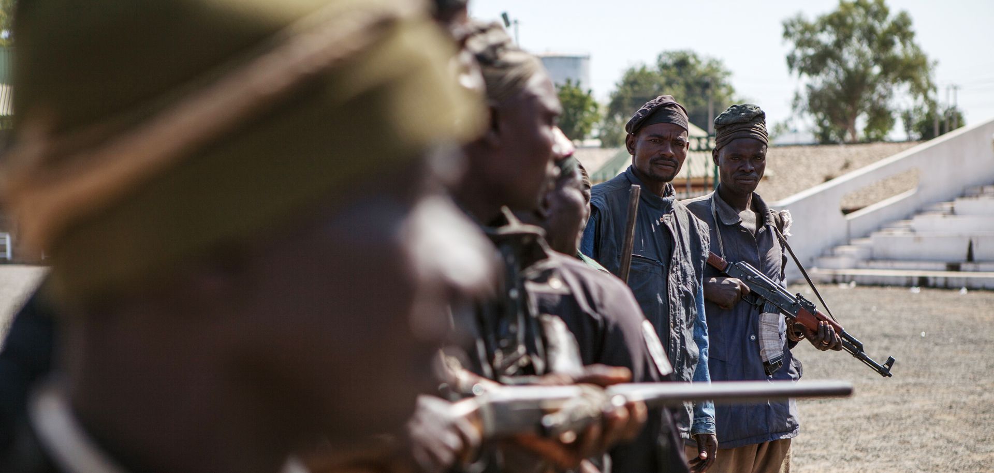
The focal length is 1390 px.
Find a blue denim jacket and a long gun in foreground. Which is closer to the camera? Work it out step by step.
Blue denim jacket: at (660, 275), depth ≈ 420.3 cm
Long gun in foreground: at (594, 402), depth ≈ 246.3 cm
Depths: 246.3 < 420.3
Closer to the camera: long gun in foreground
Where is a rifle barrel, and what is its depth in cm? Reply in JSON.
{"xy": [729, 390], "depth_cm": 258.9}
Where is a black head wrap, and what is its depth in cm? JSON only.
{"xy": [658, 114], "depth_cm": 457.9}
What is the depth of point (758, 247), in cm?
483.9
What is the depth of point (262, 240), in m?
2.005
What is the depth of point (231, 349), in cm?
200.5
